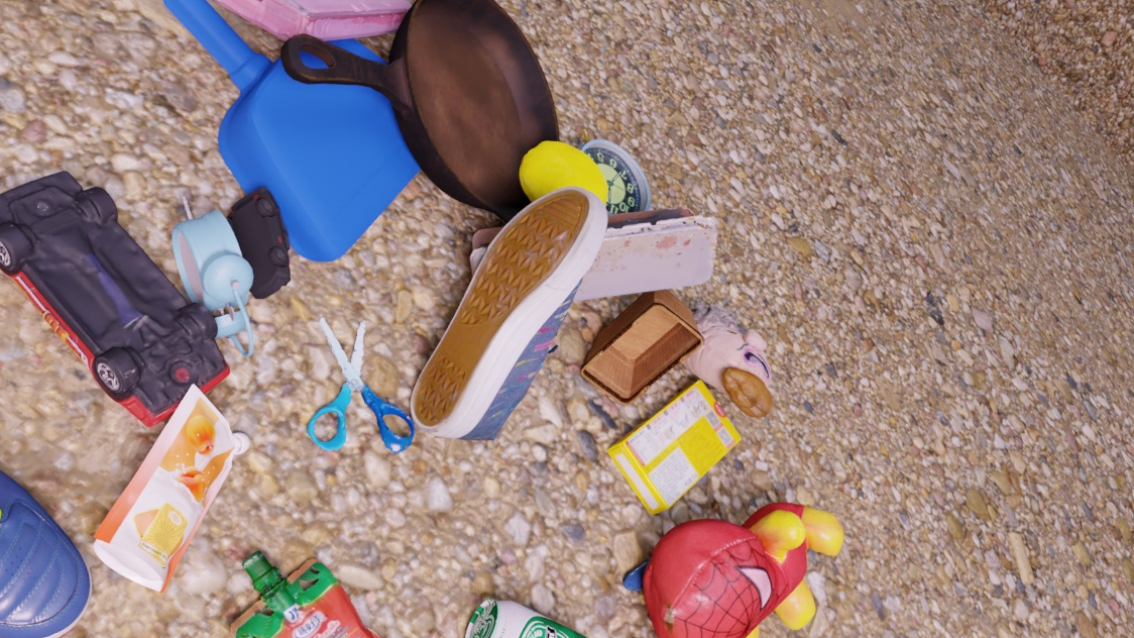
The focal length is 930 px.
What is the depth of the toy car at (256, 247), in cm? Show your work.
Opposite edges: (246, 194), (277, 290)
True size ≈ 8.1 cm
Apparent size = √((277 − 246)² + (290 − 194)²) = 101 px
Depth = focal length × true size / apparent size = 930 × 8.1 / 101 = 74.6 cm
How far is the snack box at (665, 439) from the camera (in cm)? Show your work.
Opposite edges: (629, 485), (723, 411)
True size ≈ 11.8 cm
Apparent size = √((723 − 629)² + (485 − 411)²) = 120 px
Depth = focal length × true size / apparent size = 930 × 11.8 / 120 = 91.5 cm
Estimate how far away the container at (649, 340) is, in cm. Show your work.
Opposite edges: (594, 385), (686, 304)
True size ≈ 11.8 cm
Apparent size = √((686 − 594)² + (385 − 304)²) = 123 px
Depth = focal length × true size / apparent size = 930 × 11.8 / 123 = 89.2 cm
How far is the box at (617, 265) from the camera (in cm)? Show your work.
Opposite edges: (471, 269), (717, 241)
True size ≈ 22.7 cm
Apparent size = √((717 − 471)² + (269 − 241)²) = 248 px
Depth = focal length × true size / apparent size = 930 × 22.7 / 248 = 85.1 cm
